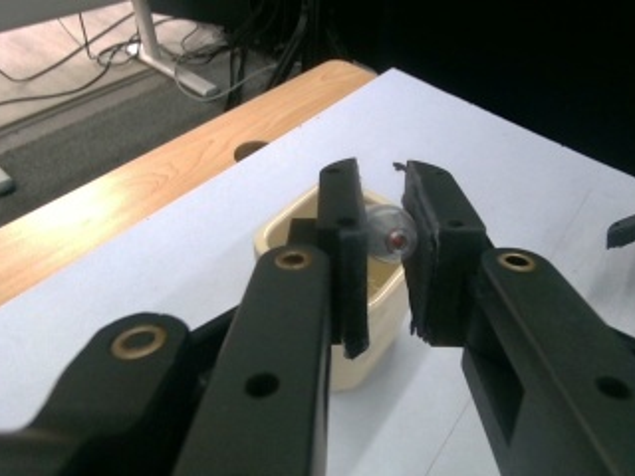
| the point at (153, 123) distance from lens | 1.561 m |
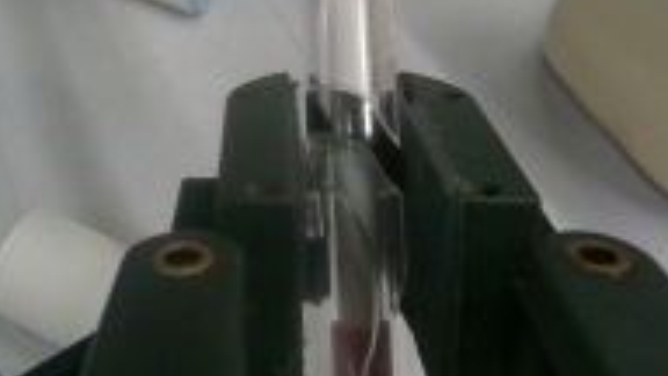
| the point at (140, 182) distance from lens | 0.192 m |
